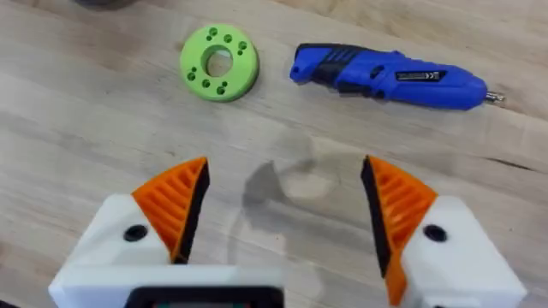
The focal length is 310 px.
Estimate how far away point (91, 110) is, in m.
0.39
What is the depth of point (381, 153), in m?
0.36
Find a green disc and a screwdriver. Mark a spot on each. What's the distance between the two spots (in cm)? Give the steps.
Green disc: pixel (216, 38), depth ≈ 35.9 cm
Screwdriver: pixel (381, 75), depth ≈ 32.3 cm
Offset across the image ≈ 18.5 cm
Depth offset = 35.9 − 32.3 = 3.6 cm
Total distance = √(offset across the image² + depth offset²) = √(18.5² + 3.6²) = 18.8 cm
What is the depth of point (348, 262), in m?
0.36
